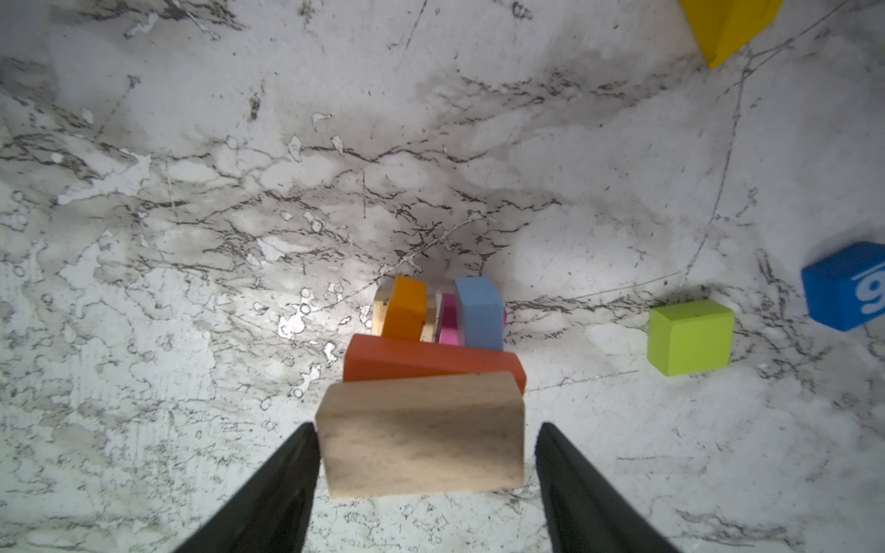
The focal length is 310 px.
sideways and vertical correction to aim the gripper at the tower at pixel (431, 354), in cm? Use signs: + is right and up.
0.2, 1.5
Along the line the hand is pointing, how far ahead of the fingertips does the tower at pixel (431, 354) lie, in cm?
2.0
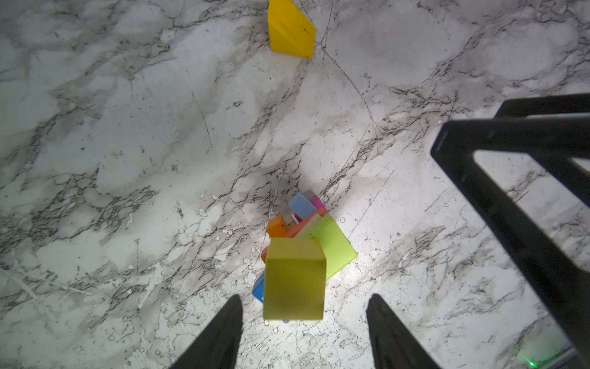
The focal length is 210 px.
sideways and vertical correction to aim the gripper at the yellow wedge at pixel (291, 29), in cm? Positive means right and up.
-0.8, 12.4
Along the line the hand is pointing, how far ahead of the fingertips does the yellow wedge at pixel (291, 29) lie, in cm?
15.9
